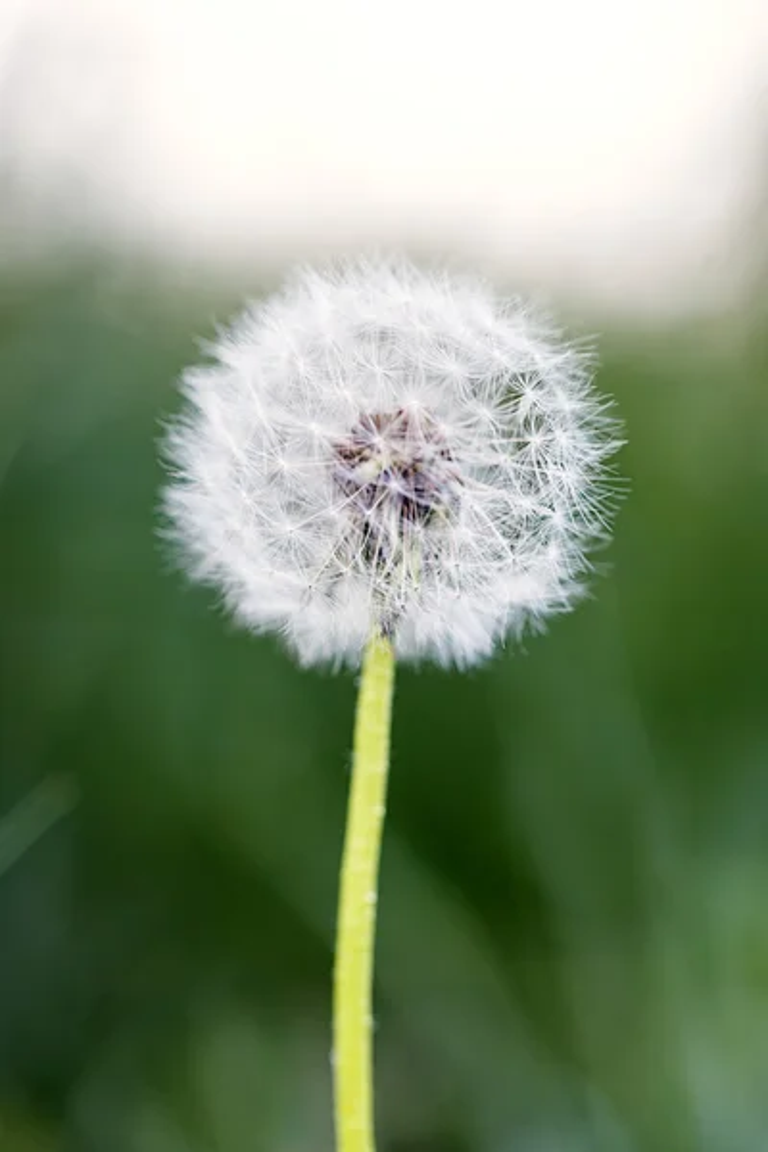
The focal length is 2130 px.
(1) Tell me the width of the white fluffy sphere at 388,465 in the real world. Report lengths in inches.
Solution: Approximately 1.7 in.
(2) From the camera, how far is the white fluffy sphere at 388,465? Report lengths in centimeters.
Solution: Close to 19.7 cm.
